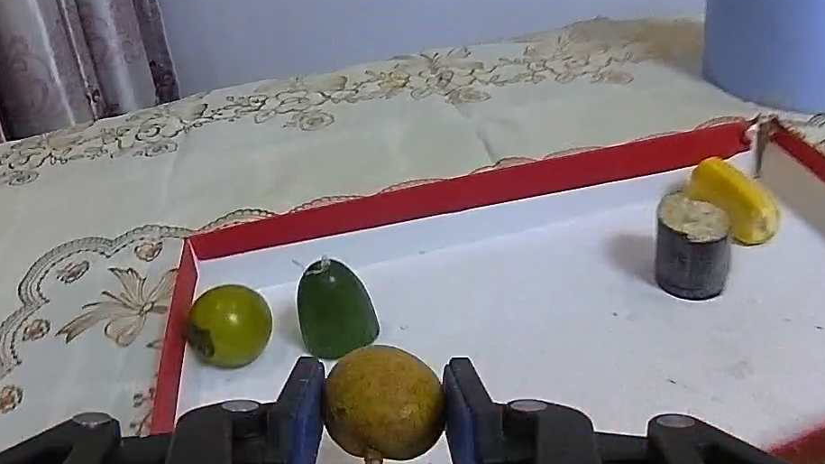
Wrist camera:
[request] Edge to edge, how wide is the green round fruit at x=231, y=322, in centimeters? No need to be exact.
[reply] ~4 centimeters
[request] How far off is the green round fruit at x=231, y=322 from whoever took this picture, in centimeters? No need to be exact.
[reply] ~27 centimeters
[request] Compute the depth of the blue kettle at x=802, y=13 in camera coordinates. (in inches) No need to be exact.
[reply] ~16 inches
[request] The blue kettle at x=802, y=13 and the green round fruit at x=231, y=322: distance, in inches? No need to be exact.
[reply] ~17 inches
